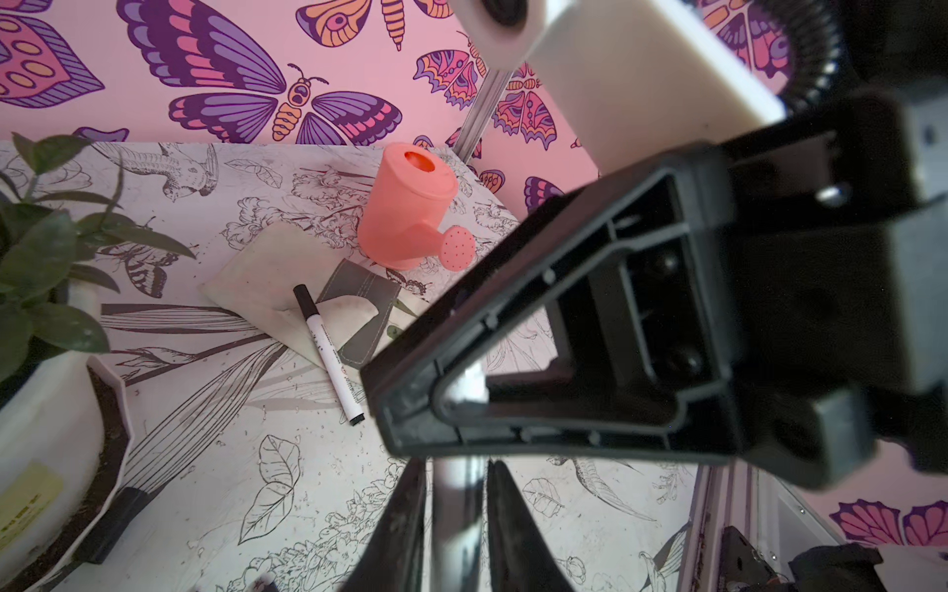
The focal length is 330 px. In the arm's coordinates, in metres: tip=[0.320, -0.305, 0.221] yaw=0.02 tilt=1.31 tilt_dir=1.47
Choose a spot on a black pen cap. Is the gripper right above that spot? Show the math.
Black pen cap: at (307, 307)
Spot straight below the gripper: (452, 481)
Offset right in the picture ≈ -0.071 m
Offset up in the picture ≈ 0.190 m
Picture right, in the arm's axes = (cos(yaw), sin(yaw)) = (cos(0.02), sin(0.02)) = (1.000, 0.020)
Picture up, in the arm's axes = (-sin(yaw), cos(yaw)) = (-0.020, 1.000)
Move = offset right · picture right + offset up · picture up = -0.071 · (1.000, 0.020) + 0.190 · (-0.020, 1.000) = (-0.075, 0.189) m
New position = tip + move = (0.320, -0.305) + (-0.075, 0.189) = (0.245, -0.116) m
Distance to move = √((-0.075)² + 0.189²) = 0.203 m
Lined up (within 0.02 m)? 0.203 ≥ 0.02, so no
